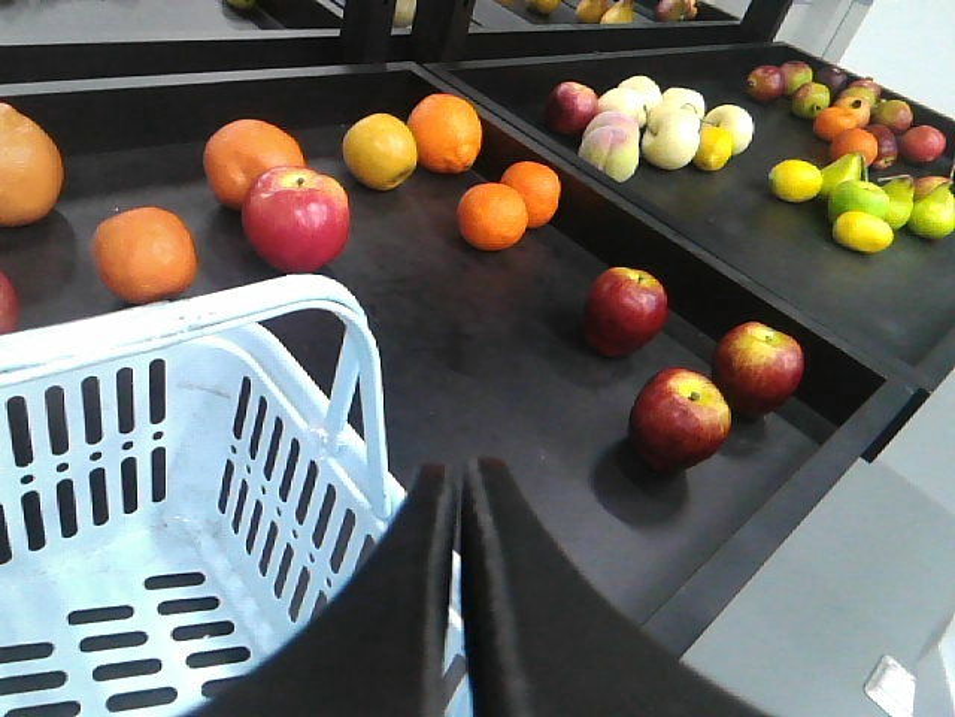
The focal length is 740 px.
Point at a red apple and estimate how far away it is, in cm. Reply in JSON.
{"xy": [296, 217], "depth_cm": 63.4}
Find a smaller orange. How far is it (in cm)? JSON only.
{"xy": [493, 212], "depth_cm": 76.4}
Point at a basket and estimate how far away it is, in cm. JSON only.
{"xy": [194, 493], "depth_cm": 44.9}
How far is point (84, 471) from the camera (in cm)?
39.8
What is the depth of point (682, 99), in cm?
116.0
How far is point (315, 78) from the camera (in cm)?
88.8
